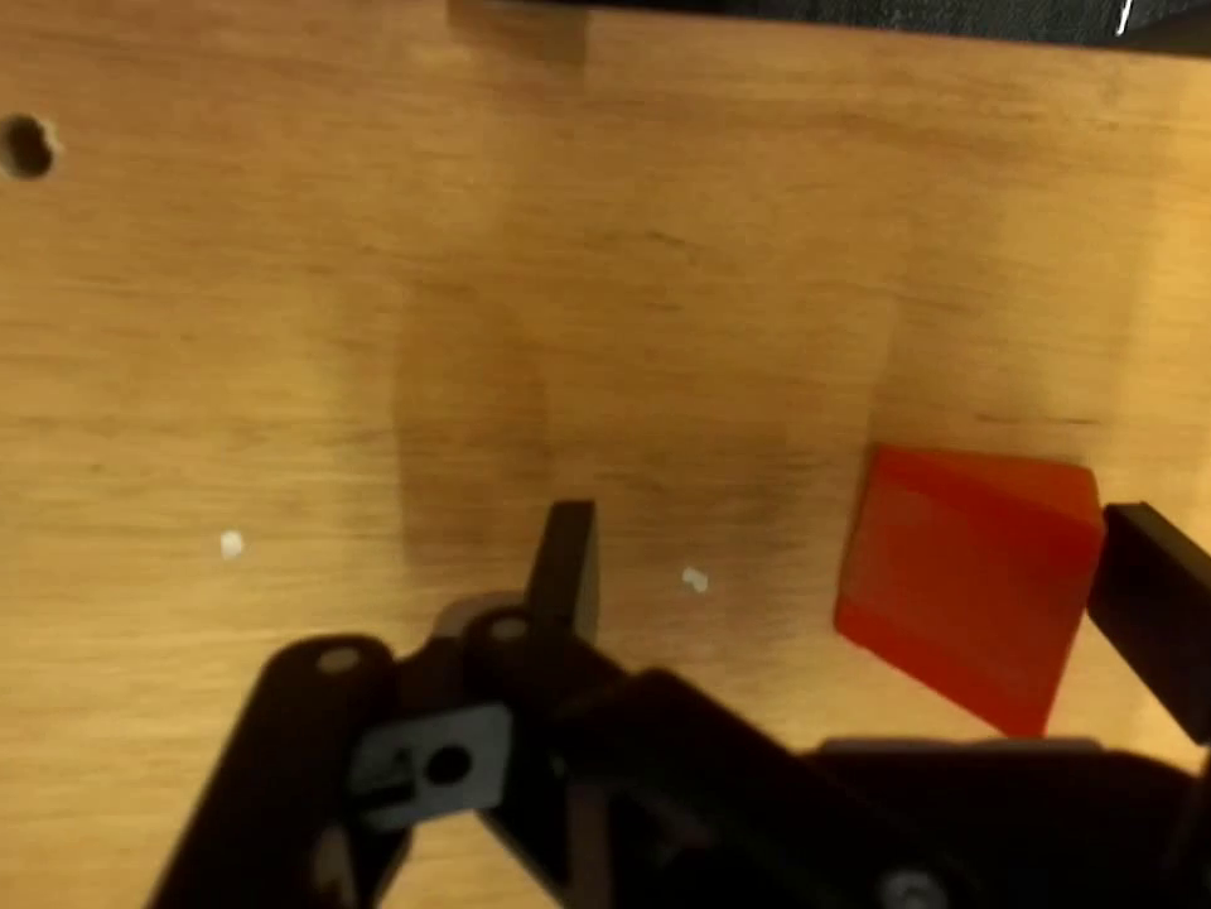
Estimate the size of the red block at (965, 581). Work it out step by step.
True size ≈ 4.5 cm
Endpoints: (938, 691), (997, 456)
Size in pixels = √((997 - 938)² + (691 - 456)²) = 242 px
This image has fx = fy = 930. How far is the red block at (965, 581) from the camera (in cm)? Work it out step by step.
Distance = focal length · true size / size in pixels = 930 · 4.5 / 242 = 17.3 cm
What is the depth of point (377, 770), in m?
0.10
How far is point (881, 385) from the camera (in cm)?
17.3
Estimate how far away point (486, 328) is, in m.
0.16
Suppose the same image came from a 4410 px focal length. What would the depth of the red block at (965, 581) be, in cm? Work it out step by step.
Distance = focal length · true size / size in pixels = 4410 · 4.5 / 242 = 82.0 cm
